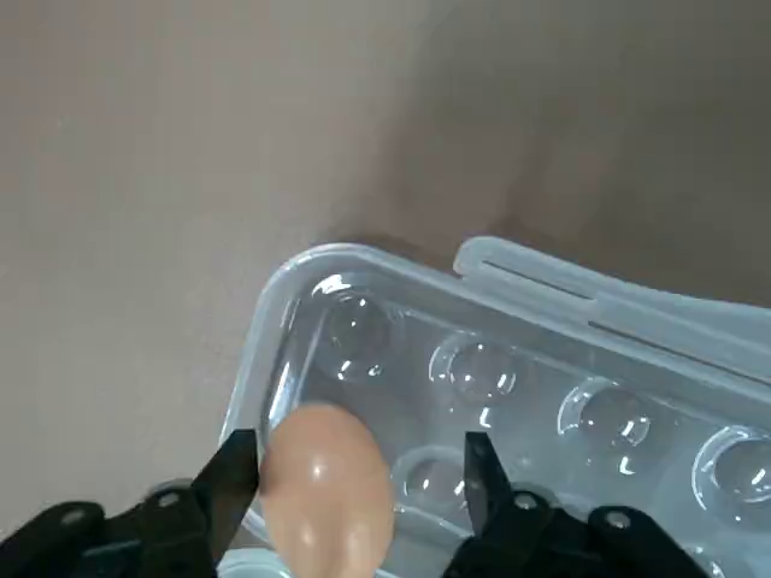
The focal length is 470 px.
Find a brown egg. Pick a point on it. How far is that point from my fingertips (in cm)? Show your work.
Where the fingertips would meet: at (362, 447), depth ≈ 15.6 cm
Brown egg: at (325, 481), depth ≈ 12.7 cm
Forward = object depth - fingertip depth = 12.7 - 15.6 = -2.9 cm
Right of the fingertips ≈ -0.9 cm
Down from the fingertips ≈ 0.0 cm
Straight-line distance = √(forward² + right² + down²) = √((-2.9)² + (-0.9)² + 0.0²) = 3.0 cm
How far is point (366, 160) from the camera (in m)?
0.159
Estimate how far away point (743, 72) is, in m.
0.140
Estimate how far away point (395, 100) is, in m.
0.154
